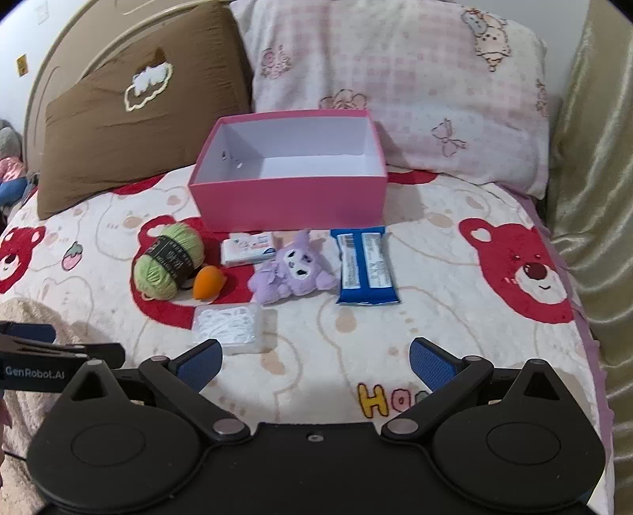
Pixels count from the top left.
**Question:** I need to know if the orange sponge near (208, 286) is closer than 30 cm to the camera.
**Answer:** No.

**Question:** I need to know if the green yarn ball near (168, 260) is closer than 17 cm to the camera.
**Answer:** No.

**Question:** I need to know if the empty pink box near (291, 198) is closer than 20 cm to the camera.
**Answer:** No.

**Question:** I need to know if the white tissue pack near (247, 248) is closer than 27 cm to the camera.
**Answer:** No.

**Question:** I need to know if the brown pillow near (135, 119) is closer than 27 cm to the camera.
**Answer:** No.

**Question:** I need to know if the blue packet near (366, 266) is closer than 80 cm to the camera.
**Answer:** Yes.

